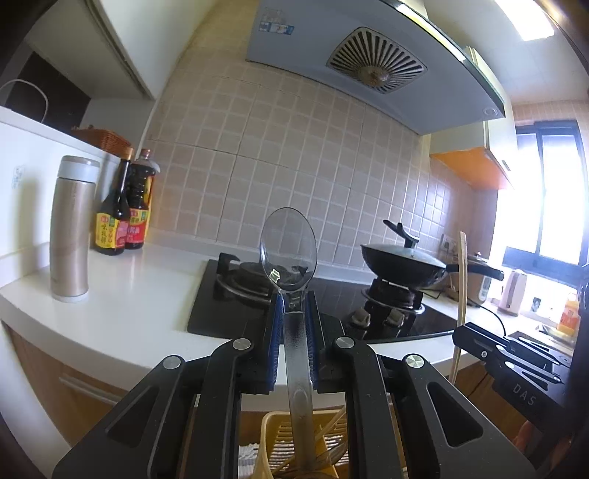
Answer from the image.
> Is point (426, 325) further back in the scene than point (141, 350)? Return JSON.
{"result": true}
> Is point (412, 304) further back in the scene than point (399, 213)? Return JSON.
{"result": false}
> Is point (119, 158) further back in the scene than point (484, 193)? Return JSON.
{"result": false}
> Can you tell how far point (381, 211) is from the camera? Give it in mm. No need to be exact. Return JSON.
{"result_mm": 912}
